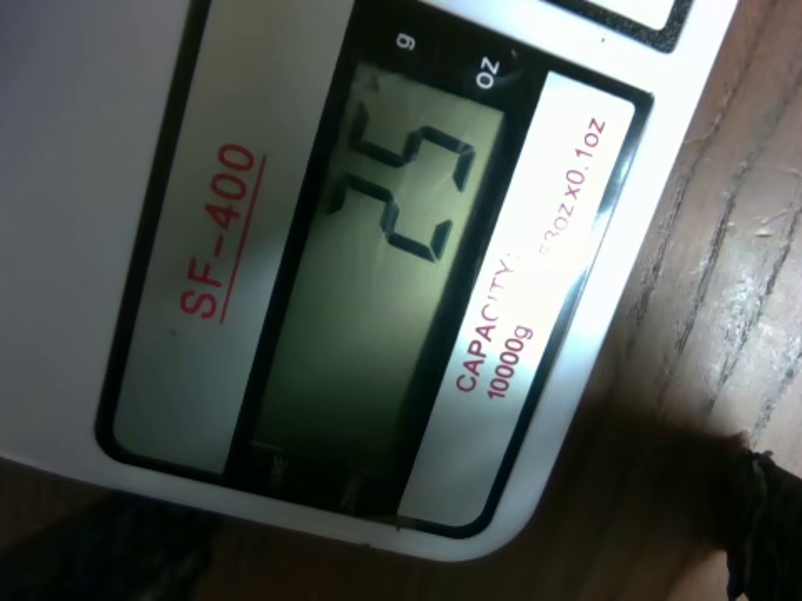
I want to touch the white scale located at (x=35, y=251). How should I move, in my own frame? left 55 mm, up 48 mm and back 7 mm
